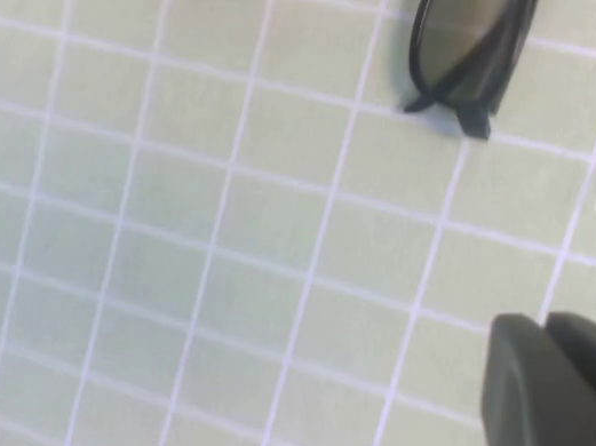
<question>So how far away from us is the point at (x=484, y=172) in this picture, in cm? Round it. Tell me briefly.</question>
<answer>Roughly 30 cm from the viewpoint.</answer>
<question>depth from camera for the point at (x=487, y=69)
Use cm. Round it. Tell me briefly.</question>
<answer>Estimated at 29 cm.</answer>
<question>So how far away from us is the point at (x=589, y=106) in this picture, in cm? Round it. Tell me briefly.</question>
<answer>Estimated at 28 cm.</answer>
<question>what's the real distance the point at (x=484, y=172) to the point at (x=487, y=69)
Use cm. Round it. Tell me briefly.</question>
<answer>Just about 4 cm.</answer>
